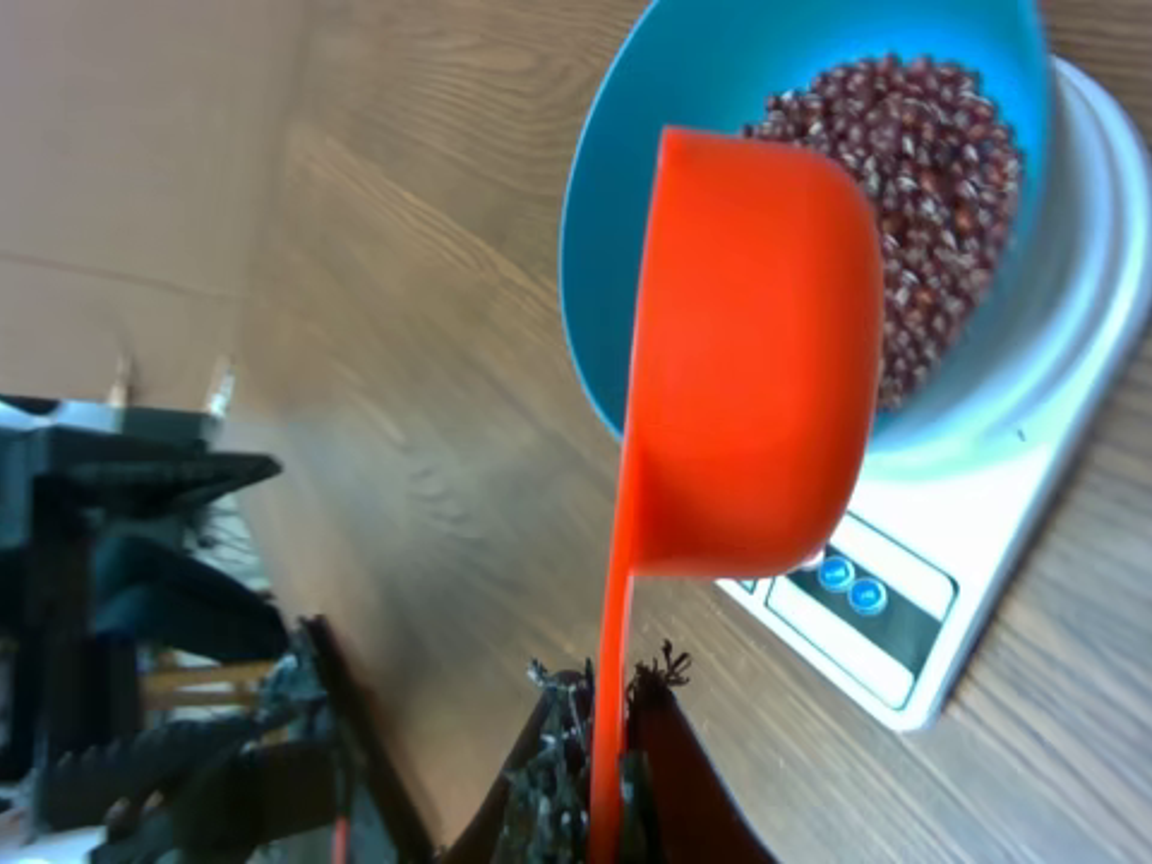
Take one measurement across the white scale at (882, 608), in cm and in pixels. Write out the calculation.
Real span ≈ 19.5 cm
Edge pixels: (817, 667), (1146, 153)
Span in pixels = sqrt((1146 - 817)^2 + (667 - 153)^2) = 610 px
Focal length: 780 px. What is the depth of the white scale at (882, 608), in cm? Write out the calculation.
Depth = focal length * real span / span in pixels = 780 * 19.5 / 610 = 24.9 cm
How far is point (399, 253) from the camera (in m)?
0.618
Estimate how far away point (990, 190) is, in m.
0.224
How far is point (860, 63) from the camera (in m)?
0.256
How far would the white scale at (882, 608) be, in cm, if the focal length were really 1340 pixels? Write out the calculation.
Depth = focal length * real span / span in pixels = 1340 * 19.5 / 610 = 42.8 cm
